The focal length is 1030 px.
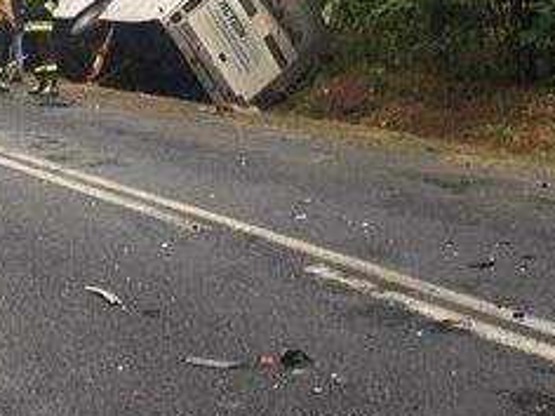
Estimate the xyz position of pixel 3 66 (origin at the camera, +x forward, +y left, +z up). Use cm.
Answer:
(1576, 430, 221)

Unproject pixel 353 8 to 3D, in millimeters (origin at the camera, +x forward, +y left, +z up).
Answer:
(15267, -1115, 2941)

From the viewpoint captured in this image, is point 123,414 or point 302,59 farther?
point 302,59

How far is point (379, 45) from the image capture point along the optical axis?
16.0 metres

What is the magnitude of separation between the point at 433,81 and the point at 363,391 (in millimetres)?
11193

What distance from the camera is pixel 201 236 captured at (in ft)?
20.9

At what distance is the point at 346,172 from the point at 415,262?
302cm

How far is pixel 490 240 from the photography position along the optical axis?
6.47 metres

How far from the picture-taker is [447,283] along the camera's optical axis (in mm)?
5486

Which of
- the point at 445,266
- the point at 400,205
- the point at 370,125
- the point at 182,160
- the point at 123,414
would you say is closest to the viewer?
the point at 123,414

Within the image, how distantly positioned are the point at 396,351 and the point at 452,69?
1033 centimetres

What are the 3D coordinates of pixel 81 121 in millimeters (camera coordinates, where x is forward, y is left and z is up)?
(12094, 2333, 1030)

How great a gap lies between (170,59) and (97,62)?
186cm

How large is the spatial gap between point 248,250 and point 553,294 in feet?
5.49

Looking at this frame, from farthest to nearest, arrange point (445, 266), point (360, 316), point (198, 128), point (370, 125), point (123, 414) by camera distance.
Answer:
point (370, 125), point (198, 128), point (445, 266), point (360, 316), point (123, 414)

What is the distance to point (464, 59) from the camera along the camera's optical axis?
1401 centimetres

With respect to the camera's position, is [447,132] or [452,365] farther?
[447,132]

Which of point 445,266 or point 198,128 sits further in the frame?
point 198,128

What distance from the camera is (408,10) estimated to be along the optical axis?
1338cm

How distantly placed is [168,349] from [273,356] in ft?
1.47

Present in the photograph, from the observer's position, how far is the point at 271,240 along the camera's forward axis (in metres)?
6.28

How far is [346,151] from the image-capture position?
10.2 m

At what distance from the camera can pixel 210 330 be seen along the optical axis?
4665 mm
